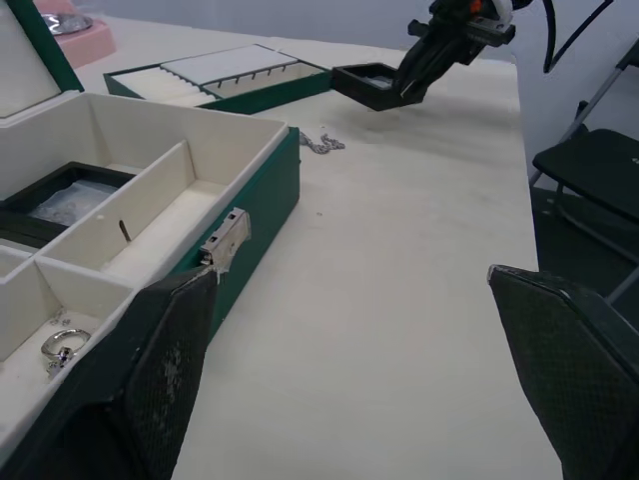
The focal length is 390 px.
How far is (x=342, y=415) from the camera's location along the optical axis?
0.171 metres

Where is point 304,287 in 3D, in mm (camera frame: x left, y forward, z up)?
(9, 229, -29)

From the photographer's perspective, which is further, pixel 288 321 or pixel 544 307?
pixel 288 321

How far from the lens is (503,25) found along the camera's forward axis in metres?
0.318

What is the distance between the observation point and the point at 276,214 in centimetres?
24.6

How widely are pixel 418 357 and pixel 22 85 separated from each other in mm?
313

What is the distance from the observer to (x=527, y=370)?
3.32 inches

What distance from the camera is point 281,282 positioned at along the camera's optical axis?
23.1 cm

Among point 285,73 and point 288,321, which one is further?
point 285,73

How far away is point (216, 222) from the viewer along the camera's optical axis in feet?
0.586

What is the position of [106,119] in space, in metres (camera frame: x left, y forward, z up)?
(0.153, 0.281, 0.084)

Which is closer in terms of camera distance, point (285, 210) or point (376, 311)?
point (376, 311)

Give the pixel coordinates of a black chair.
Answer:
[589,170]

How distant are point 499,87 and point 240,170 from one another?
383mm

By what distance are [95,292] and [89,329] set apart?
0.027m

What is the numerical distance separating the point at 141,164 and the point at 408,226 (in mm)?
201

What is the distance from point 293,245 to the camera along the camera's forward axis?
25.6 cm

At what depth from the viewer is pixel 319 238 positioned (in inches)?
10.31
